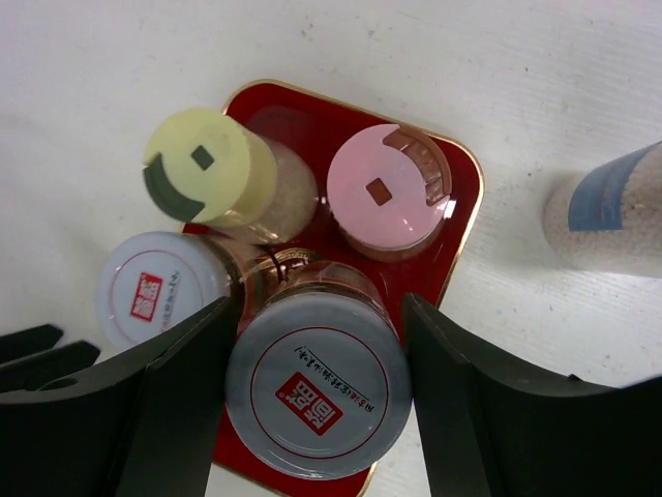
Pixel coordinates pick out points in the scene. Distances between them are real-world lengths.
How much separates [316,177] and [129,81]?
0.506ft

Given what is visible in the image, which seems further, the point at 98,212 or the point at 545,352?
the point at 98,212

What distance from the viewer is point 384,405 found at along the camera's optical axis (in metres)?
0.126

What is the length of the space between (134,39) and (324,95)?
0.500ft

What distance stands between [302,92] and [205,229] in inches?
4.18

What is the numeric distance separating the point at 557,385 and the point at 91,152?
1.058 ft

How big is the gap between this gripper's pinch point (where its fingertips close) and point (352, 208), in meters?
0.038

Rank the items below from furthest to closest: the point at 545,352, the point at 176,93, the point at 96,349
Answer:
the point at 176,93
the point at 545,352
the point at 96,349

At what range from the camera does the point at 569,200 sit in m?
0.213

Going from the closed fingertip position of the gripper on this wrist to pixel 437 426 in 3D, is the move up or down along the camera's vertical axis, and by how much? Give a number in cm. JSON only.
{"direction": "down", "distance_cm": 2.4}

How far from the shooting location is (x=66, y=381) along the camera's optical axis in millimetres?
78

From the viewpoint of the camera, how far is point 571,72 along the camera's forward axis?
0.245 m

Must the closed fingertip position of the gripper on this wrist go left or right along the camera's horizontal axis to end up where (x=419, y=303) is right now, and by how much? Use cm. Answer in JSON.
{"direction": "right", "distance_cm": 3.3}

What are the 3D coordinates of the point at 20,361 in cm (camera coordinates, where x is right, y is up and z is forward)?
(-15.4, -5.4, 19.8)

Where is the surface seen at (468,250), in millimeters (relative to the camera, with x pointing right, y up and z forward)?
(84, 1, 254)

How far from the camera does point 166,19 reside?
28.3 cm

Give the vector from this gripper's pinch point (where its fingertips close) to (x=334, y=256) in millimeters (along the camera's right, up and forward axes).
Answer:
(6, 17, 114)

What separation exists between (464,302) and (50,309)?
0.293 m

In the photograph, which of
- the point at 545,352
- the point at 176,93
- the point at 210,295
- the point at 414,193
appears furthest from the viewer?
the point at 176,93

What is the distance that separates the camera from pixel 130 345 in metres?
0.180

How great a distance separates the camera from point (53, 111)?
0.296 metres

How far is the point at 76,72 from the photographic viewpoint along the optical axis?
0.293 metres

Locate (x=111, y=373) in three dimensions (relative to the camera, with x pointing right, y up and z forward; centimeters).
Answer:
(-4.4, -2.4, 8.1)

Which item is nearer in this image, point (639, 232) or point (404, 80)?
point (639, 232)

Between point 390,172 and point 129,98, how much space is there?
228mm

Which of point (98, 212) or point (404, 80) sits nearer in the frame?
point (404, 80)

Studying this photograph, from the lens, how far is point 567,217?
21.3 cm
